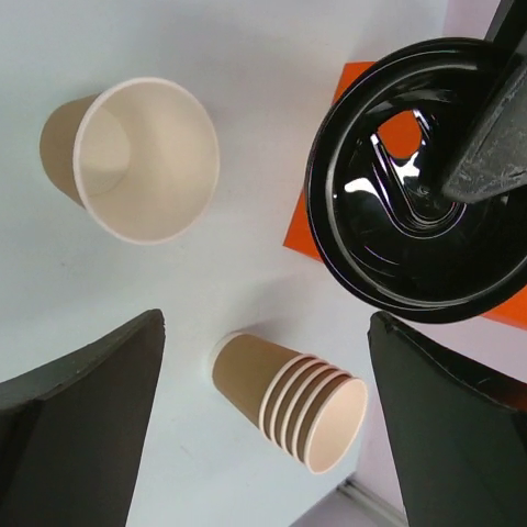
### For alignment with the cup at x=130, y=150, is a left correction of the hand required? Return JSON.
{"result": true}

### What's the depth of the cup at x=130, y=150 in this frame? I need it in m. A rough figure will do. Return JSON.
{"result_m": 0.30}

